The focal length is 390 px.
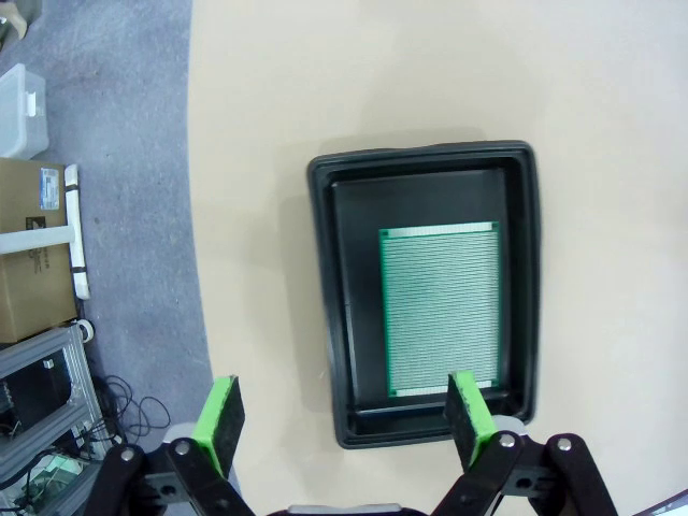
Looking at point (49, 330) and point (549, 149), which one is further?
point (49, 330)

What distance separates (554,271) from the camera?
247 millimetres

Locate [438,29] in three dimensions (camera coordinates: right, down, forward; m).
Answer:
(0.064, -0.160, 0.227)

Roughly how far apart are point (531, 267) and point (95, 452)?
1.637 m

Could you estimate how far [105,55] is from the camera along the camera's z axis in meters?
1.073

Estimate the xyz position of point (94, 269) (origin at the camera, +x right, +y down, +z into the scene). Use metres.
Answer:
(-0.905, 0.022, 1.195)

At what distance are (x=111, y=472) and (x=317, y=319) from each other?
18.8cm

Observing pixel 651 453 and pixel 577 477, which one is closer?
pixel 577 477

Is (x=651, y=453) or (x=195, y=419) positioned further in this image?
(x=195, y=419)

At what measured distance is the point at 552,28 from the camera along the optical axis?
0.220 meters

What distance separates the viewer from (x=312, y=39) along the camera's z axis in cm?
23.3

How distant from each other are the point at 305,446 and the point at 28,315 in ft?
3.938

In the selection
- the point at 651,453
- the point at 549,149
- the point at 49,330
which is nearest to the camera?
the point at 549,149

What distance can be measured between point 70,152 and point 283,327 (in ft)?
4.533

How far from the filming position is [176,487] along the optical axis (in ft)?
0.293

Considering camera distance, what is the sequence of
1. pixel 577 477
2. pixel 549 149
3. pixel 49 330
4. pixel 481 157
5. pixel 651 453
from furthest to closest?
1. pixel 49 330
2. pixel 651 453
3. pixel 549 149
4. pixel 481 157
5. pixel 577 477

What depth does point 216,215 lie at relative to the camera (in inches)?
10.05

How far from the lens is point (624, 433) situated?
0.860ft

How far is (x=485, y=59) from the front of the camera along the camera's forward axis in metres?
0.229

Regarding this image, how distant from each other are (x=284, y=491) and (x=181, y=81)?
1.209m

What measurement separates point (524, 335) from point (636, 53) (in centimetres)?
25.1

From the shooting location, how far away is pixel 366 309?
257mm

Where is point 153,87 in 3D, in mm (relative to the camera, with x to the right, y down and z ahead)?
(-636, -582, 1085)
